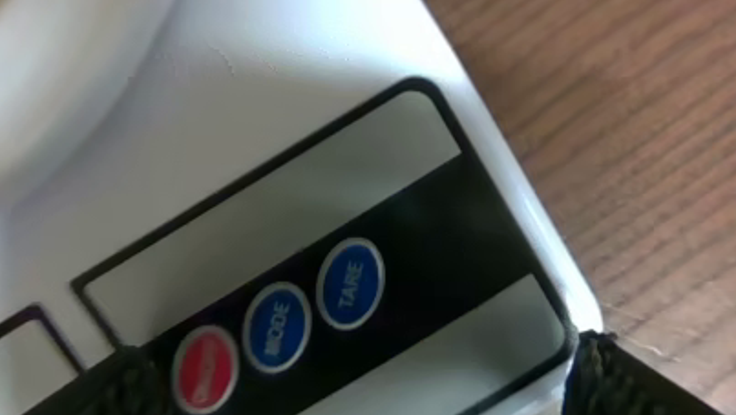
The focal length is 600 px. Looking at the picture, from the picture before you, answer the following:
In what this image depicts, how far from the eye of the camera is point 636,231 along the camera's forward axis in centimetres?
11.8

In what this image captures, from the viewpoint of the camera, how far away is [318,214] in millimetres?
97

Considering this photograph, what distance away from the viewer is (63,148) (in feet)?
0.296

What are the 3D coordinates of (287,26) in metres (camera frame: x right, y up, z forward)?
(-0.013, 0.029, 0.094)

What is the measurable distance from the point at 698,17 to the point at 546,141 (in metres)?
0.039

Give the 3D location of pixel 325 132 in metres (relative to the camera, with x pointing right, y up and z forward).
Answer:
(-0.007, 0.012, 0.096)

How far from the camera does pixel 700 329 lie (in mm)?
118

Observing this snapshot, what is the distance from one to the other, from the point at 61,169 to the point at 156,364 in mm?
36

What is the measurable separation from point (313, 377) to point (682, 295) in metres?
0.074

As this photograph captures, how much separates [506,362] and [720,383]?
0.163 ft

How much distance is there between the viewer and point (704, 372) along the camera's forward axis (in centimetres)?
11.9

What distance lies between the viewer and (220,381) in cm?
10.1

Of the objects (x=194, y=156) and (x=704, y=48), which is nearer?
(x=194, y=156)

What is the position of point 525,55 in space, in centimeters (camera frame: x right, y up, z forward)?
(3.1, 3.0, 11.6)

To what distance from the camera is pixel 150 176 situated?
0.095m

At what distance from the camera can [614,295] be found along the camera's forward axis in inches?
4.65

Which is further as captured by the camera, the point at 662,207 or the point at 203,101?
the point at 662,207

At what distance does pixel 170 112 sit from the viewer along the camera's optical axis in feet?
0.310

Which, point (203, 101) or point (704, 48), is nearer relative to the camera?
point (203, 101)

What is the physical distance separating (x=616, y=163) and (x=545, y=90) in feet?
0.066
